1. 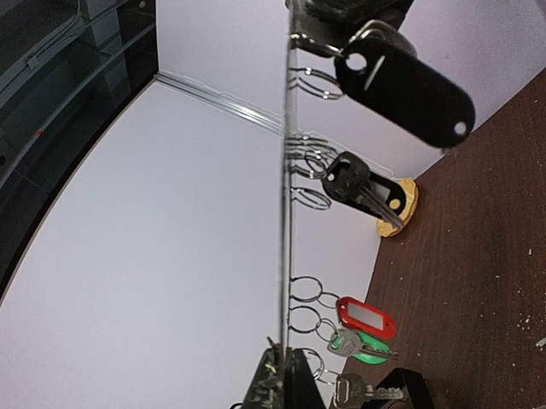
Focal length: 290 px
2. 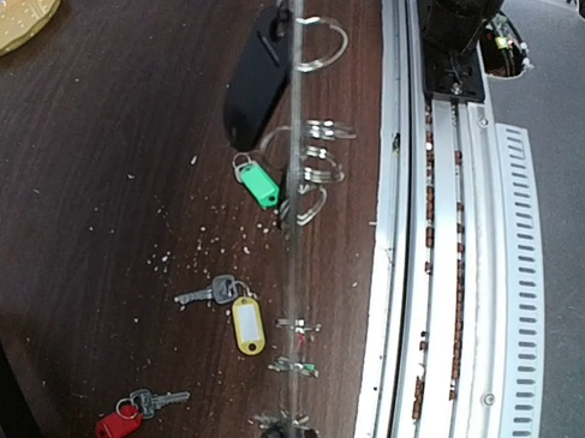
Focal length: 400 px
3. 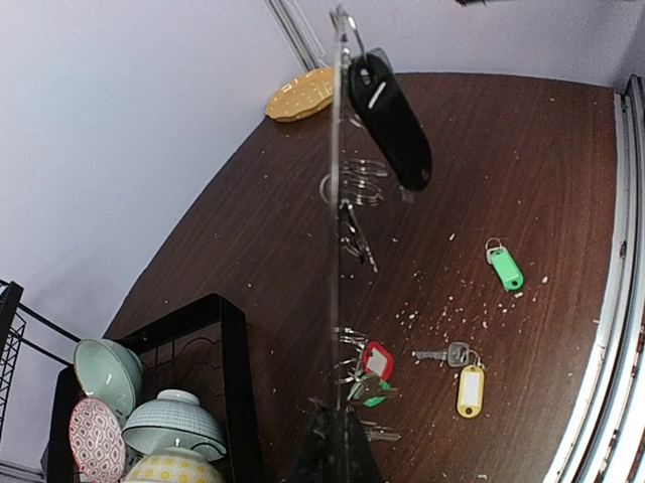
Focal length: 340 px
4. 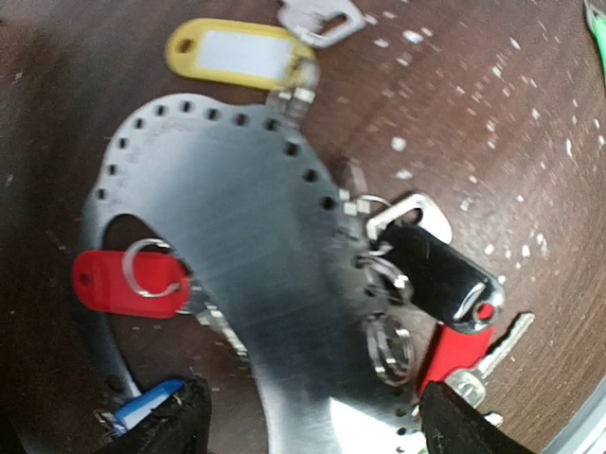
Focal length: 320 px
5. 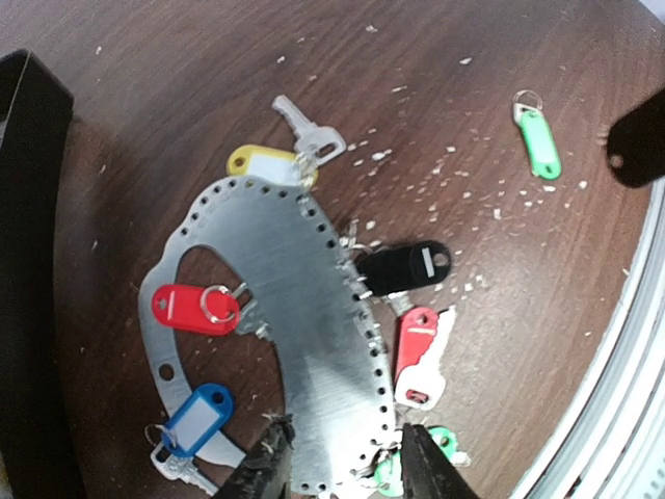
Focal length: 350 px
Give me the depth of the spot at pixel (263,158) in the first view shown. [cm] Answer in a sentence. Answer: Along the camera's viewing axis, the spot at pixel (263,158) in the first view shown is 88.4cm out.
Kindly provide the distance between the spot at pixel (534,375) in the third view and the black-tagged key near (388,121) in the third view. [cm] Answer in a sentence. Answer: The spot at pixel (534,375) in the third view and the black-tagged key near (388,121) in the third view are 27.7cm apart.
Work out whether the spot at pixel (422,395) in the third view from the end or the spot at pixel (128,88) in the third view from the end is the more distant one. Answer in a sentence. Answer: Of the spot at pixel (422,395) in the third view from the end and the spot at pixel (128,88) in the third view from the end, the more remote from the camera is the spot at pixel (128,88) in the third view from the end.
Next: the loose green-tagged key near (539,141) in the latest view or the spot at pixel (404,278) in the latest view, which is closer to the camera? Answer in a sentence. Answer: Of the two, the loose green-tagged key near (539,141) in the latest view and the spot at pixel (404,278) in the latest view, the one nearest the camera is the spot at pixel (404,278) in the latest view.
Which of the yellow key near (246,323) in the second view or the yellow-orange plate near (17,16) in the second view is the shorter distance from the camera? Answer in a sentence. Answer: Of the two, the yellow key near (246,323) in the second view and the yellow-orange plate near (17,16) in the second view, the one nearest the camera is the yellow key.
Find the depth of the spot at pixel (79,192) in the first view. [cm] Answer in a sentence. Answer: From where the picture was taken, the spot at pixel (79,192) in the first view is about 68.8cm away.
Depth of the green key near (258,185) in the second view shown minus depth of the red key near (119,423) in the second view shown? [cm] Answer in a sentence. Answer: The depth offset of the green key near (258,185) in the second view shown relative to the red key near (119,423) in the second view shown is 8.2cm.
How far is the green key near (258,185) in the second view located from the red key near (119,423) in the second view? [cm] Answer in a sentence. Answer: Measured in 3D, the distance from the green key near (258,185) in the second view to the red key near (119,423) in the second view is 24.7cm.
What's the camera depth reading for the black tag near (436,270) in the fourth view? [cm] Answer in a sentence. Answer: The range from the camera to the black tag near (436,270) in the fourth view is 9.3cm.
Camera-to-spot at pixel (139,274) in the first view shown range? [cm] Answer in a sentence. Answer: The spot at pixel (139,274) in the first view shown has a depth from the camera of 66.0cm.
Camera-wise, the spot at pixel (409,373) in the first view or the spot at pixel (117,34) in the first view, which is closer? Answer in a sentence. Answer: Of the spot at pixel (409,373) in the first view and the spot at pixel (117,34) in the first view, nearest the camera position is the spot at pixel (409,373) in the first view.
